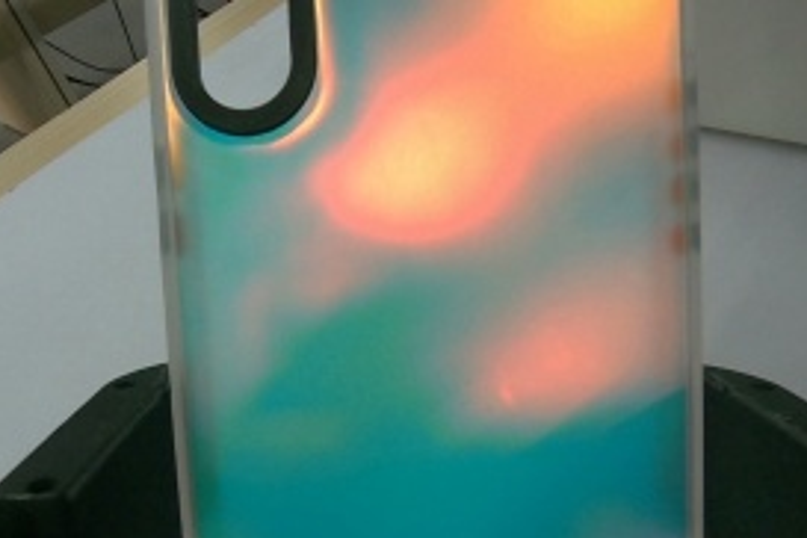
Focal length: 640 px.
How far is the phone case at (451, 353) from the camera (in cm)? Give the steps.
Physical span ≈ 6.3 cm
Edges: (173, 359), (693, 349)
Span in the image = √((693 - 173)² + (359 - 349)²) = 520 px
Depth = focal length · physical span / span in the image = 640 · 6.3 / 520 = 7.8 cm
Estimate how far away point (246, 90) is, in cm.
39.1
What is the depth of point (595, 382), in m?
0.077
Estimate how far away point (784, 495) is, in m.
0.073
